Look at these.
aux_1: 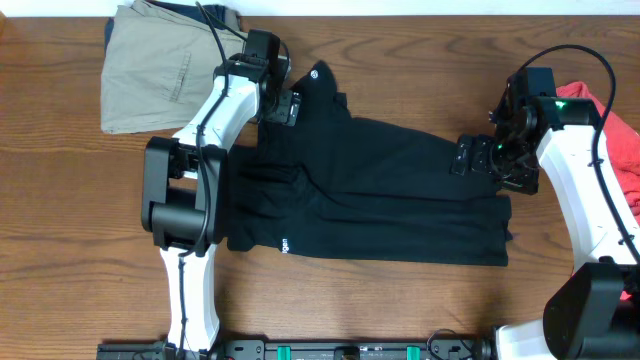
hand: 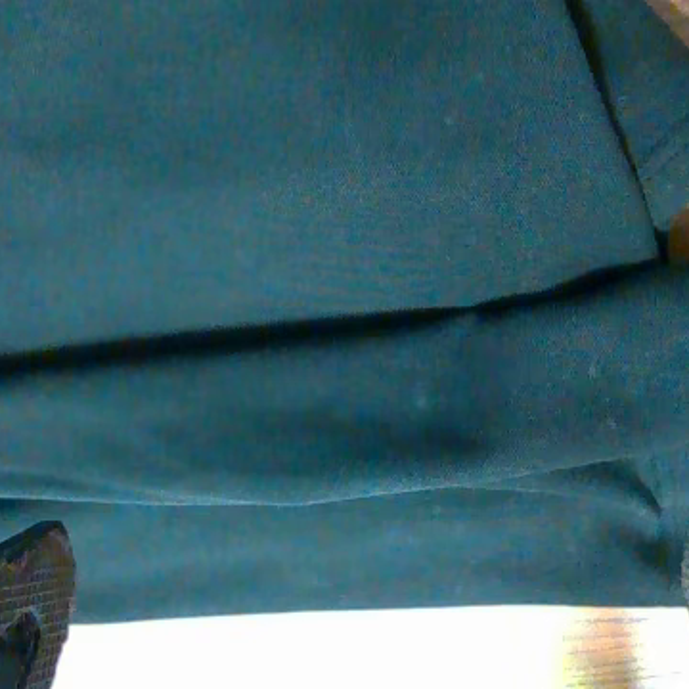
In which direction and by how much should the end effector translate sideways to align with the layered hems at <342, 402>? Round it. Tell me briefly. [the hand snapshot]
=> 1 cm left, roughly.
